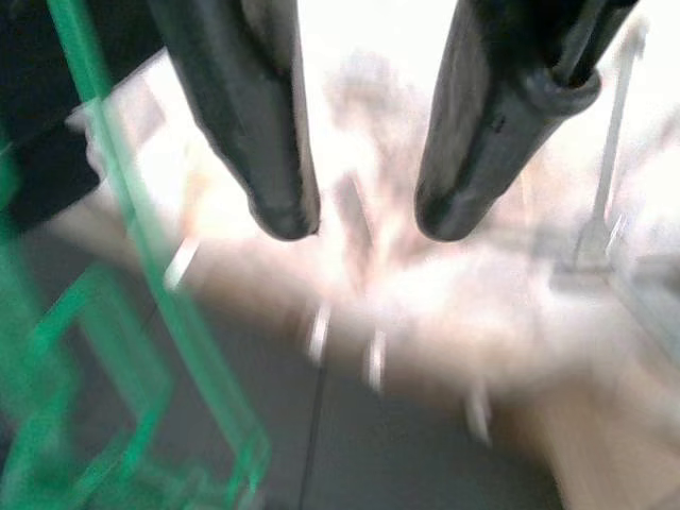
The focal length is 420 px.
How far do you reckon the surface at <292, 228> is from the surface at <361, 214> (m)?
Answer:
Close to 0.93m.
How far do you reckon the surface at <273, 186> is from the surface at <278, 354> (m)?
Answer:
Close to 0.84m.
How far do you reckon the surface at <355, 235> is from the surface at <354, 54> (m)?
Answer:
Close to 0.43m.
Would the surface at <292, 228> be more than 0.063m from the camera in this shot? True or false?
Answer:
true
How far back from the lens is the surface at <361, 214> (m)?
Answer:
The surface at <361, 214> sits about 1.02m away.
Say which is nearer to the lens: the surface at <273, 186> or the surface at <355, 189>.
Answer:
The surface at <273, 186> is nearer.
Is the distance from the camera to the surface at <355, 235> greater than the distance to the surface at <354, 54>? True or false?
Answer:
true
